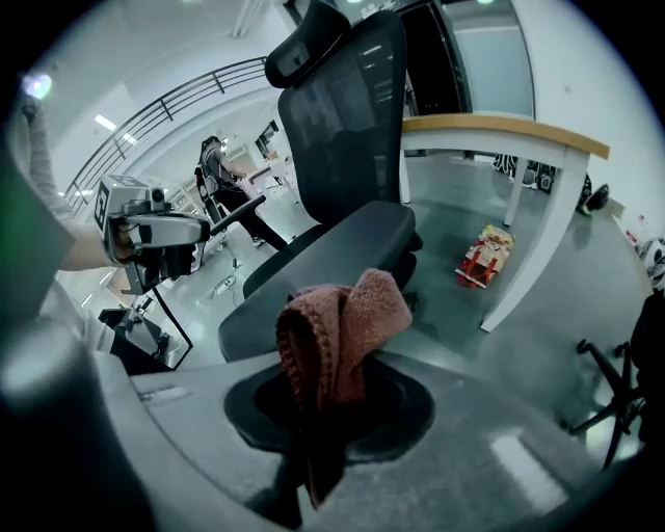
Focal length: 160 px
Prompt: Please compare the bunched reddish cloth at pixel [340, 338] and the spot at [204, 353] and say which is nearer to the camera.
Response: The bunched reddish cloth at pixel [340, 338]

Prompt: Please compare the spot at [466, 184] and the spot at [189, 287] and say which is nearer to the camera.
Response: The spot at [466, 184]

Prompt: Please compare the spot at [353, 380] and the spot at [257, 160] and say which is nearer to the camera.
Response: The spot at [353, 380]

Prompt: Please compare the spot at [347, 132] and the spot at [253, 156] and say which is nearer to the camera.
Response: The spot at [347, 132]

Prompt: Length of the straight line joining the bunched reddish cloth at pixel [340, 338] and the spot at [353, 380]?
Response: About 28 mm

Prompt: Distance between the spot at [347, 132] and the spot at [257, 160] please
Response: About 7024 mm

